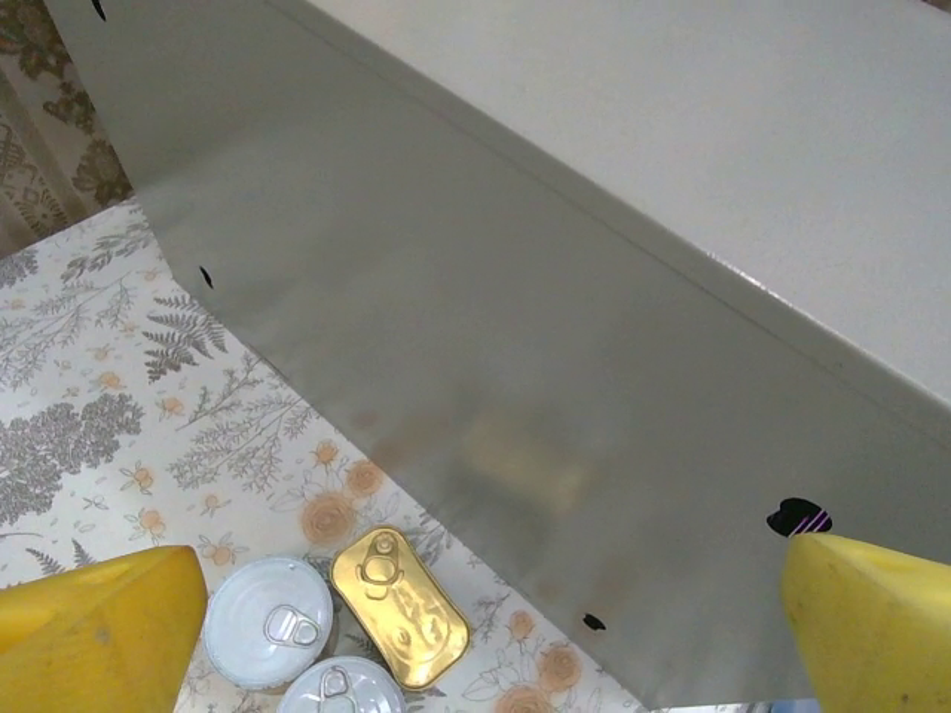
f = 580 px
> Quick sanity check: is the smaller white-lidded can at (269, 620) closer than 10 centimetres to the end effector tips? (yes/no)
no
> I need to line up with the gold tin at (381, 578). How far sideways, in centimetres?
Approximately 6.7 centimetres left.
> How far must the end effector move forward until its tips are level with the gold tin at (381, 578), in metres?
Around 0.205 metres to go.
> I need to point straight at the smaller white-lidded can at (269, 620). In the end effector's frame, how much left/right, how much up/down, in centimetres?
Move the gripper 12.8 centimetres left and 21.9 centimetres down.
